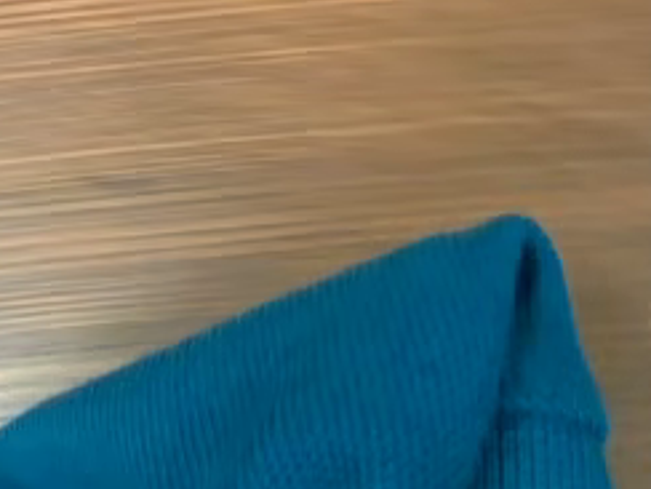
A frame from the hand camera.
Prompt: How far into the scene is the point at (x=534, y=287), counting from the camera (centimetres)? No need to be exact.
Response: 11 cm

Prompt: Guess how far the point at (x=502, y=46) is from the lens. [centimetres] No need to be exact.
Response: 14 cm

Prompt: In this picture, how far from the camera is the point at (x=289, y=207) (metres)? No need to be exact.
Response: 0.14 m

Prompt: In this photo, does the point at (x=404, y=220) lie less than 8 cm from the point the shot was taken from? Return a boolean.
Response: False

